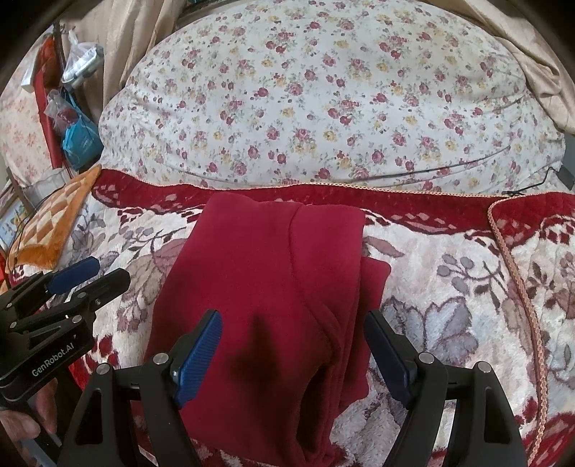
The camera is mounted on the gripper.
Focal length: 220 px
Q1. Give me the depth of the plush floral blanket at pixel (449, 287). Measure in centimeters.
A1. The camera is 21.0 centimeters from the plush floral blanket at pixel (449, 287).

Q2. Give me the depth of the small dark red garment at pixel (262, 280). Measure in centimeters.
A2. The camera is 17.2 centimeters from the small dark red garment at pixel (262, 280).

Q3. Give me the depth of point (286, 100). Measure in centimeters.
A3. The camera is 38.3 centimeters from point (286, 100).

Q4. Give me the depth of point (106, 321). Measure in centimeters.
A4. The camera is 22.3 centimeters from point (106, 321).

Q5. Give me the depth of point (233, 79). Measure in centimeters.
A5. The camera is 38.5 centimeters from point (233, 79).

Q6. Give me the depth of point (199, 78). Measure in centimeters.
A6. The camera is 40.2 centimeters from point (199, 78).

